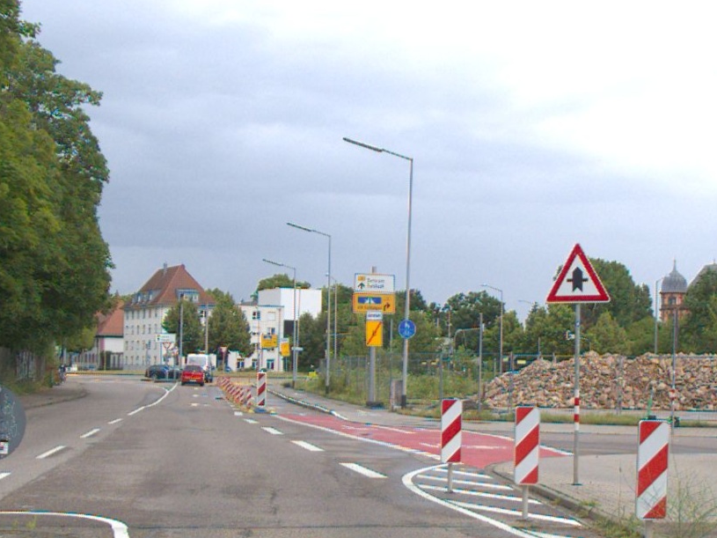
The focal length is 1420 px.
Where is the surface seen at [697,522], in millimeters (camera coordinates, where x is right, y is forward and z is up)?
(3247, 13485, -2309)

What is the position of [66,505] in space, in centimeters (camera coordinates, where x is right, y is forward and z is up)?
(-314, 1515, -242)

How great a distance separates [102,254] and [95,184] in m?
3.73

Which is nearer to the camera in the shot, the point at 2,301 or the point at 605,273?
the point at 605,273

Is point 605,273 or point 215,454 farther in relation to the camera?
point 215,454

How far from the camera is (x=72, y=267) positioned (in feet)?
184

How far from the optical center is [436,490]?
17.5 meters

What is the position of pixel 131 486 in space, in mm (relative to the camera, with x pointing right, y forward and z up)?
(-2822, 17522, -2571)

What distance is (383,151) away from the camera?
48607 millimetres

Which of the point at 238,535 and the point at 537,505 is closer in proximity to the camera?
the point at 238,535

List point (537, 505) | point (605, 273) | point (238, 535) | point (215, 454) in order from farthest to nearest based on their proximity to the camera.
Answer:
point (215, 454) > point (605, 273) > point (537, 505) > point (238, 535)

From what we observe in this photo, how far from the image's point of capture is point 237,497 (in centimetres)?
1655

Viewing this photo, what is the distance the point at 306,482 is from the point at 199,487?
153cm

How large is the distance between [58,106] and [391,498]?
48132 mm

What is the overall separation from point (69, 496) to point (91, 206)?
155 feet

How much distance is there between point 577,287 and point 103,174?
4936 centimetres

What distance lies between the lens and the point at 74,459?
2167 centimetres

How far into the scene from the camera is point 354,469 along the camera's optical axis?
69.1ft

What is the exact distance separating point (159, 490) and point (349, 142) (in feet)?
106

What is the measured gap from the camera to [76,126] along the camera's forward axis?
6238cm

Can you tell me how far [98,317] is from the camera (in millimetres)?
74734

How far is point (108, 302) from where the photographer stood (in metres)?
67.9

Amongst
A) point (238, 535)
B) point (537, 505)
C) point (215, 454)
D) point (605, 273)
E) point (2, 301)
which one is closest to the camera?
point (238, 535)
